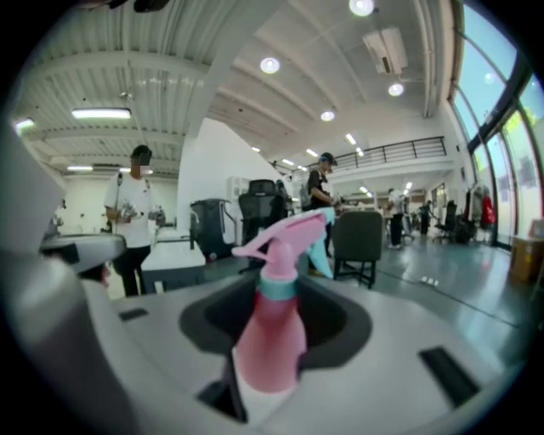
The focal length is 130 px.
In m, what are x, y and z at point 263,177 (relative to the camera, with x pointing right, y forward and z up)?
(-0.492, 4.469, 1.283)

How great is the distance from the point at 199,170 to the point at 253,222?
2613 mm

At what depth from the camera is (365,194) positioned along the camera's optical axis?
5737 mm

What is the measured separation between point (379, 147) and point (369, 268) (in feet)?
16.446

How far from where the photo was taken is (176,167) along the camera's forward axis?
3.485m

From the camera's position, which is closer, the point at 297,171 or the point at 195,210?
the point at 195,210

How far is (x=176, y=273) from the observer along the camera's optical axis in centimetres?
63.0

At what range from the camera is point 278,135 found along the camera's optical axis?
7.396 m

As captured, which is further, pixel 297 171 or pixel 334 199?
pixel 297 171

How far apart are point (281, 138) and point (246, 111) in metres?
2.996

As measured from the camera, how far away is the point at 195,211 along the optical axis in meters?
2.032

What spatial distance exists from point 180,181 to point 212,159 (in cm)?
139.7

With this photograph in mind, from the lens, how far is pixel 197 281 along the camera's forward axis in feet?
2.342

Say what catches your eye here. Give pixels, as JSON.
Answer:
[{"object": "spray bottle", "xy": [270, 341]}]

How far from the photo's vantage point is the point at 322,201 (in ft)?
5.016

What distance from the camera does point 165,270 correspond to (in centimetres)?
58.7

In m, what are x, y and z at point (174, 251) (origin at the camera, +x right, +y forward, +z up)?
(-0.834, 0.855, -0.320)

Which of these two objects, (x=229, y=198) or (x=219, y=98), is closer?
(x=229, y=198)
